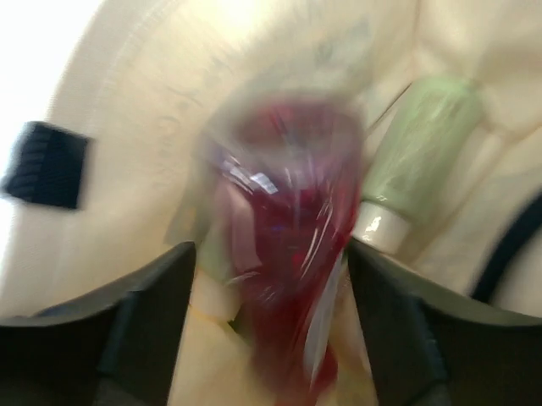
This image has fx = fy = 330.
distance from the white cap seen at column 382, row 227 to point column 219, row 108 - 17.4 centimeters
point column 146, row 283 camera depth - 9.5 centimeters
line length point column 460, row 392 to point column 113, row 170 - 18.1 centimeters
